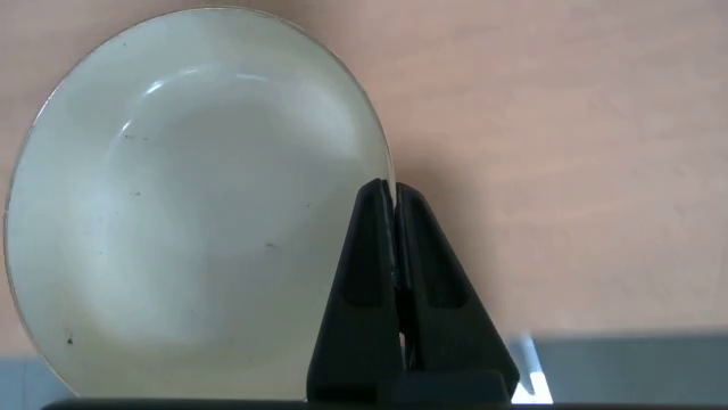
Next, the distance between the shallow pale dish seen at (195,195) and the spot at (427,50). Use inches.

Around 4.9 inches.

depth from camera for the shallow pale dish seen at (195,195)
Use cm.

I'd estimate 16.7 centimeters.

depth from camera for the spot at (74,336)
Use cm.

Maybe 14.8 centimeters.

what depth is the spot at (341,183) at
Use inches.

The camera is 6.1 inches from the spot at (341,183).

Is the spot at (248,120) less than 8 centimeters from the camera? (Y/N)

N.

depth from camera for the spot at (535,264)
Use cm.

Roughly 14.6 centimeters.

